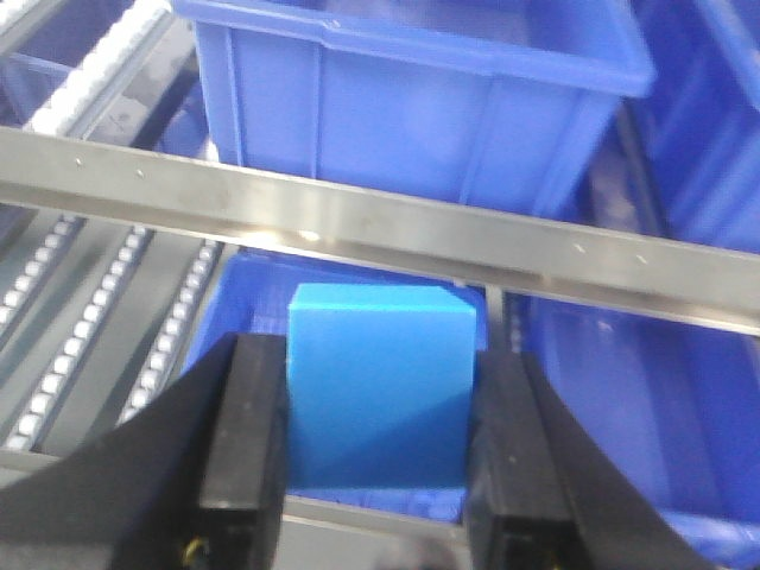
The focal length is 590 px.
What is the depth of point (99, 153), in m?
0.51
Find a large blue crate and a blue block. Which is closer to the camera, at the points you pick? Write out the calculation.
Large blue crate: pixel (481, 101), depth ≈ 45.8 cm
Blue block: pixel (381, 356), depth ≈ 10.6 cm
Depths: 10.6 < 45.8
Closer: blue block
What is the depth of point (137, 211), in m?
0.54
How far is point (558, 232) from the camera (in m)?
0.51
